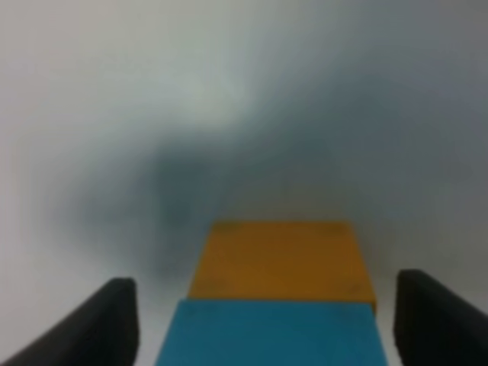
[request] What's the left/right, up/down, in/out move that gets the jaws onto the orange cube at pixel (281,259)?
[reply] right 5mm, up 17mm, back 6mm
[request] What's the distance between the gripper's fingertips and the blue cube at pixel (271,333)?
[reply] 35mm
